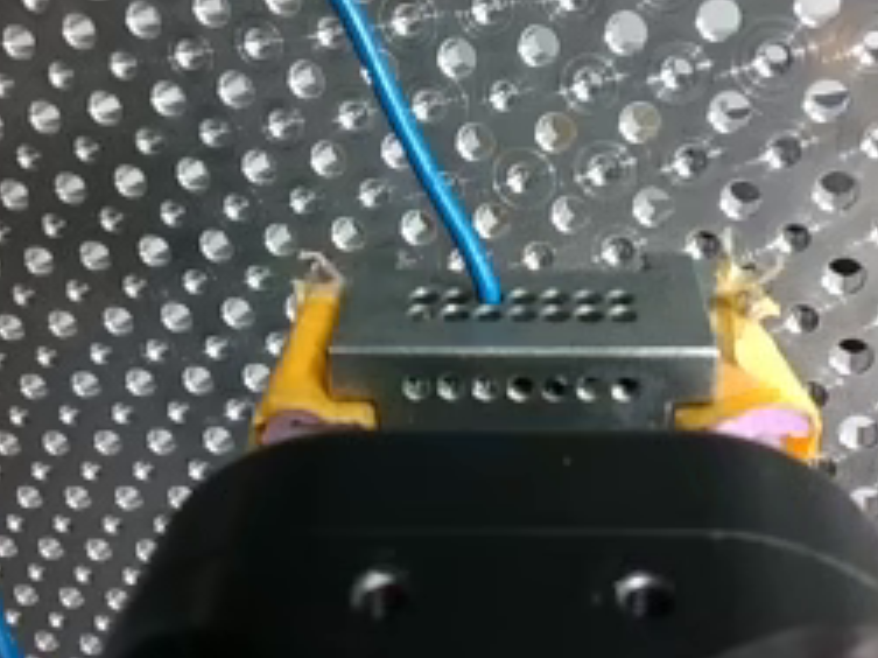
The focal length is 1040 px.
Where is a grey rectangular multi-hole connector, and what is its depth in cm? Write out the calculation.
Pixel: (589, 355)
Opposite edges: (329, 359), (710, 338)
Size in pixels = sqrt((710 - 329)^2 + (359 - 338)^2) = 382 px
True size: about 4.2 cm
Distance = focal length * true size / size in pixels = 1040 * 4.2 / 382 = 11.4 cm
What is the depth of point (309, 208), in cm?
27.1
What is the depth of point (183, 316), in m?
0.30
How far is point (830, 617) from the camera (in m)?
0.07
